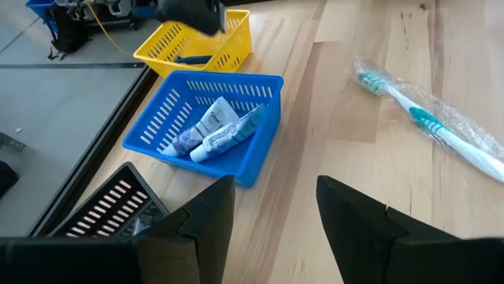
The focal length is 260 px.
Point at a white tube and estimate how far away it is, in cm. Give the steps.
Location: (235, 132)
Edges: (225, 126), (235, 144)
Apparent size = sqrt((235 - 225)^2 + (144 - 126)^2) = 21 px
Real size ≈ 2.3 cm
Depth = focal length * real size / apparent size = 260 * 2.3 / 21 = 28.5 cm
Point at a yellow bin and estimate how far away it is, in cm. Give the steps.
Location: (176, 40)
Edges: (139, 47), (249, 39)
Apparent size = sqrt((249 - 139)^2 + (47 - 39)^2) = 110 px
Real size ≈ 16.6 cm
Depth = focal length * real size / apparent size = 260 * 16.6 / 110 = 39.2 cm
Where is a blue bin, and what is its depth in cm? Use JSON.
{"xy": [190, 90], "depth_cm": 32.4}
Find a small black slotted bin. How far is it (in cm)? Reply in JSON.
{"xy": [123, 208], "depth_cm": 27.7}
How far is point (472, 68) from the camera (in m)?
0.25
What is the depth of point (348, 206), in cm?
7.6
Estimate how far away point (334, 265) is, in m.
0.20
